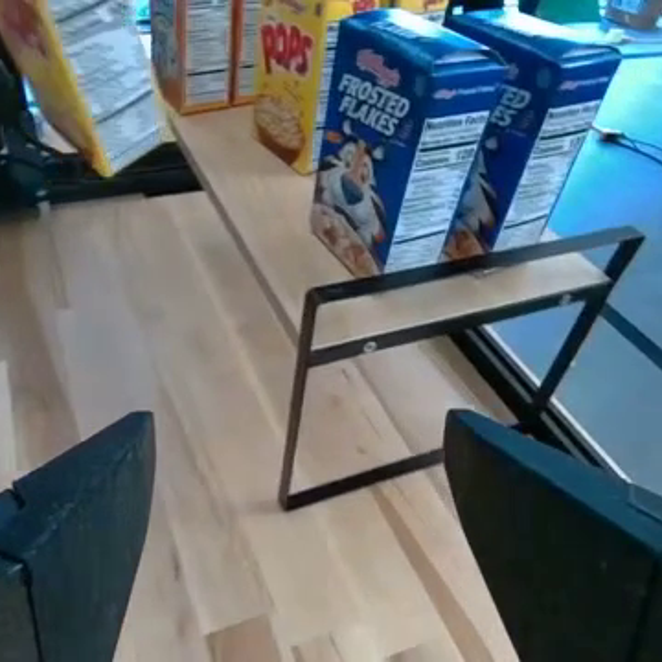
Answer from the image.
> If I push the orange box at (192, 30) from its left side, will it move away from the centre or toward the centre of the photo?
toward the centre
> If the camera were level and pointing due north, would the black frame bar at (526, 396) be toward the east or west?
east
